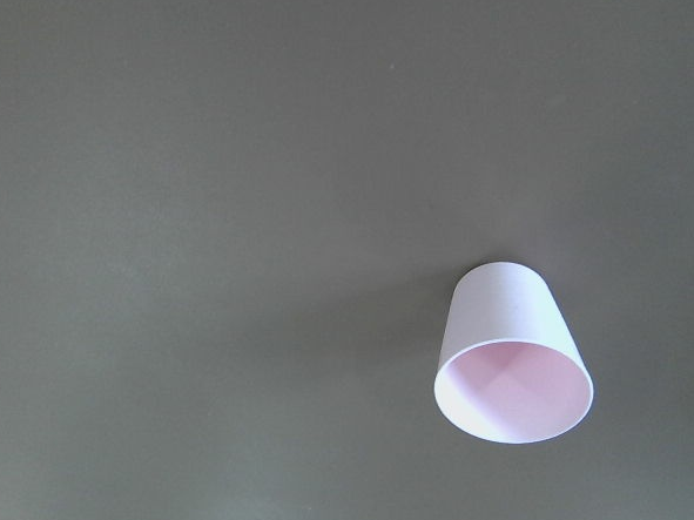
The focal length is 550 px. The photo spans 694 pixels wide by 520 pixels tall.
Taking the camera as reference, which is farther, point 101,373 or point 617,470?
point 101,373

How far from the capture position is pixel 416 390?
0.403 meters

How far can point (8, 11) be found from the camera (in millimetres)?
290

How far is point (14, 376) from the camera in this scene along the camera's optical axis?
472mm

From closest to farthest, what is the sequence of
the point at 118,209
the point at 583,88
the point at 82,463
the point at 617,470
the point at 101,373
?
the point at 583,88 → the point at 118,209 → the point at 617,470 → the point at 101,373 → the point at 82,463

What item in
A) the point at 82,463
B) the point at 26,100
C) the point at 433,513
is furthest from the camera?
the point at 82,463

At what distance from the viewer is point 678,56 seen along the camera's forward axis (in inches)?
10.00

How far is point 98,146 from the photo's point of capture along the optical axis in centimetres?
32.8

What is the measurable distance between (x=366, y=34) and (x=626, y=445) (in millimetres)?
341

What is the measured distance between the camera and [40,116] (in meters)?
0.323

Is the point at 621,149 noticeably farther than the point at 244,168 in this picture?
No

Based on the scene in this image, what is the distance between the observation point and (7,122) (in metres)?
0.329

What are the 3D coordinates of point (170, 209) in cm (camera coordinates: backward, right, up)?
(-34.6, -11.2, 3.2)

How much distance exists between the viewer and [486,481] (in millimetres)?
451

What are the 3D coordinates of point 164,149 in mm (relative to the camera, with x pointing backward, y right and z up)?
(-322, -107, 65)

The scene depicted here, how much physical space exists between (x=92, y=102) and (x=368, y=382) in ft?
0.855

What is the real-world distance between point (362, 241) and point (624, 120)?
6.07 inches

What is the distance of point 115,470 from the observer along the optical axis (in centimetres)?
53.2

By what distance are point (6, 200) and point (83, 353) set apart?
0.461 feet

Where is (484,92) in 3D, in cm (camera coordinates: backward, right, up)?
(-27.6, 6.9, 8.4)

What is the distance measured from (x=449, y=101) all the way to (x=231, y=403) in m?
0.297

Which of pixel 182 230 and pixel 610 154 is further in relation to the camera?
pixel 182 230

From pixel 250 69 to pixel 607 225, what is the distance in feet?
0.698
